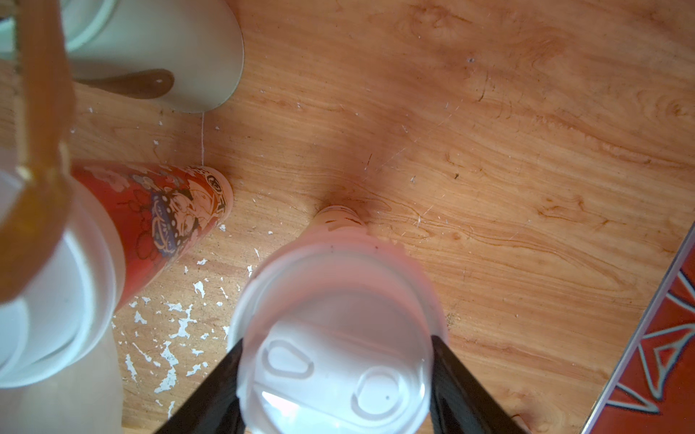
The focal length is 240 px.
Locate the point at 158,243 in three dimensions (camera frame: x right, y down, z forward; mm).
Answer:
(-99, 16, 132)

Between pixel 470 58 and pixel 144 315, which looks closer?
pixel 470 58

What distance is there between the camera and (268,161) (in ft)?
0.826

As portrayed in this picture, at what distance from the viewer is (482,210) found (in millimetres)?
269

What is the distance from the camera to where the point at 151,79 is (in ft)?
0.501

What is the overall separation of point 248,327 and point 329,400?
38 mm

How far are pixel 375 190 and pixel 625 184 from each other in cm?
27.9

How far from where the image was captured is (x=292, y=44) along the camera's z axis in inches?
9.13

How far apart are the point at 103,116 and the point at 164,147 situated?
6.1 cm

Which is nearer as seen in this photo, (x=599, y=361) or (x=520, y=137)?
(x=520, y=137)

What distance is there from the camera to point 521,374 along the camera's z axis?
0.313 m

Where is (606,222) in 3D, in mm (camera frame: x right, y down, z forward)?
(305, 12, 277)

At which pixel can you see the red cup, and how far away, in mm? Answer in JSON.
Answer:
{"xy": [169, 210], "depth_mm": 147}

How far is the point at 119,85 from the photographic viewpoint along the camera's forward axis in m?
0.149

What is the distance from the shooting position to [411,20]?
0.758ft

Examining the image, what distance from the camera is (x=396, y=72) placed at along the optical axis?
0.240 metres

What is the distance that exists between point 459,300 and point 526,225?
110 mm

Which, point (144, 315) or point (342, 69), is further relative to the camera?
point (144, 315)

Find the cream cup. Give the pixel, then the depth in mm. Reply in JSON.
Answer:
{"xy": [330, 349], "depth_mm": 84}
